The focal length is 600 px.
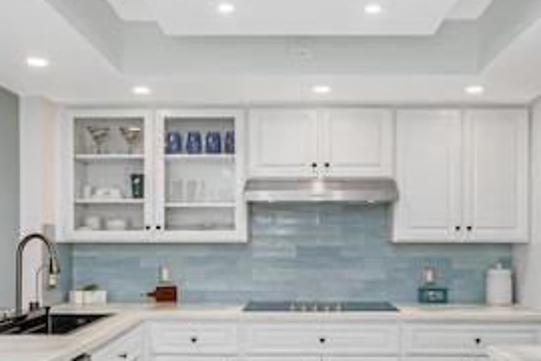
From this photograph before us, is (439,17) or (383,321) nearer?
(439,17)

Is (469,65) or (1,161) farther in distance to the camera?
(1,161)

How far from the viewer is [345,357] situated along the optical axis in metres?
3.51

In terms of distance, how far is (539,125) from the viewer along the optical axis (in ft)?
12.3

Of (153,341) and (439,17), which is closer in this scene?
(439,17)

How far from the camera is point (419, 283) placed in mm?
4155

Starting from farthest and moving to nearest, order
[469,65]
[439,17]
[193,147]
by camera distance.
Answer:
[193,147] → [469,65] → [439,17]

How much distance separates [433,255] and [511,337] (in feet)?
2.79

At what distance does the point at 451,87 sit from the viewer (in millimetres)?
3593

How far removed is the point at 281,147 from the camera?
13.0ft

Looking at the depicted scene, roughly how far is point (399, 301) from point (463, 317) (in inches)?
28.2

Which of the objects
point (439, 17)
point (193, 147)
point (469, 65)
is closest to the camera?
point (439, 17)

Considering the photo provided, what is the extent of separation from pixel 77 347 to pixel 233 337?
128 centimetres

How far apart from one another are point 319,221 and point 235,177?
682 millimetres

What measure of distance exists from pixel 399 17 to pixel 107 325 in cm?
209

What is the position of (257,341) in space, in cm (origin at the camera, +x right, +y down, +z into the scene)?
(-7, 99, 356)

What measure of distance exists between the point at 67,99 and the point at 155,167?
708 millimetres

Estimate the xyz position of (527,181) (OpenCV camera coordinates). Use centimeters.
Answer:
(170, 1, 386)

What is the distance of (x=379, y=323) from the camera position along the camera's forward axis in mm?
3530

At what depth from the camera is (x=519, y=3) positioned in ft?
9.17

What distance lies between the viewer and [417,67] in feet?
11.2

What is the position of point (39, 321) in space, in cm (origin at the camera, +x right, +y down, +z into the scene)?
(-124, 77, 323)

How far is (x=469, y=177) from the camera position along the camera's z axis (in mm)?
3900
